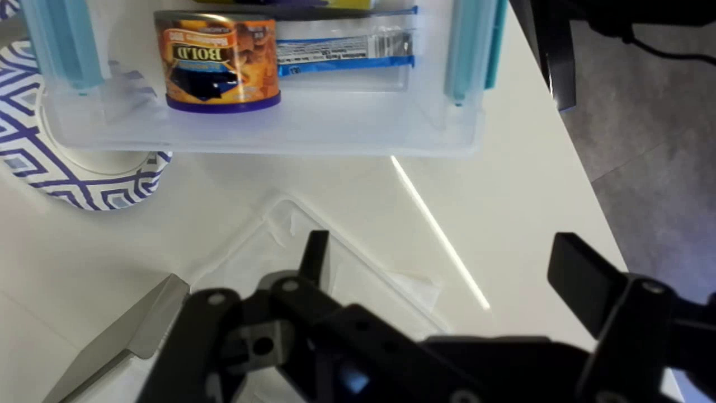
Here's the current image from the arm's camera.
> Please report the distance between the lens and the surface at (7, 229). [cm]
About 41.1 centimetres
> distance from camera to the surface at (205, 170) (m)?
About 0.405 metres
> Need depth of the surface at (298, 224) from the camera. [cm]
About 43.6 centimetres
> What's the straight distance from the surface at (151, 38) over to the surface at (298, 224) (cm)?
About 21.5 centimetres
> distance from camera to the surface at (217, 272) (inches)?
About 18.0 inches
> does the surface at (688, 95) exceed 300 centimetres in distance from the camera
Nope
